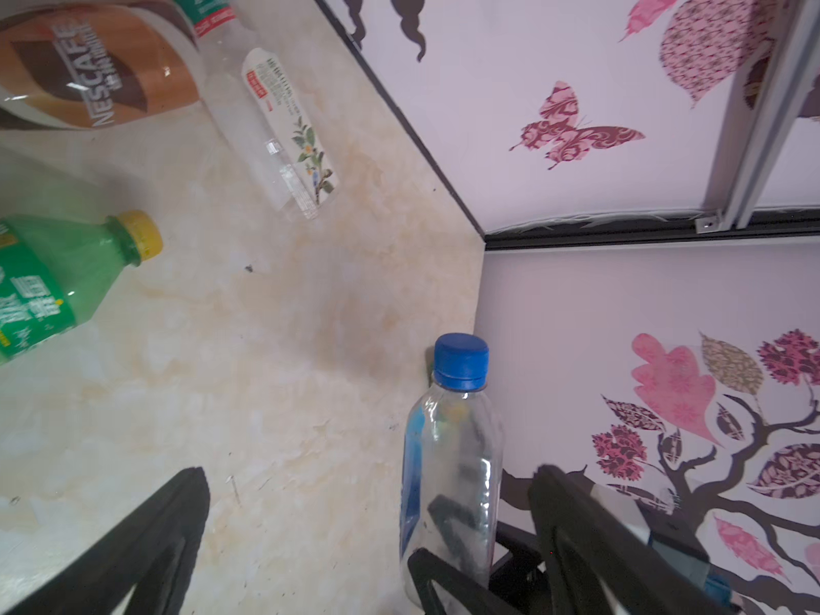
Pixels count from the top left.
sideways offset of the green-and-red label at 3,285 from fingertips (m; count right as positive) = -0.165
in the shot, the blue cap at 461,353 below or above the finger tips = above
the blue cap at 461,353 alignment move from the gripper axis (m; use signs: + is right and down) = [0.053, 0.022]
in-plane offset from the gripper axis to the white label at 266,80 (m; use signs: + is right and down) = [-0.074, -0.106]
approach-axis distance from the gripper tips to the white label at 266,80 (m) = 0.247
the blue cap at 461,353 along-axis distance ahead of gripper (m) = 0.089
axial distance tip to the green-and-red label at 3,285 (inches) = 3.3
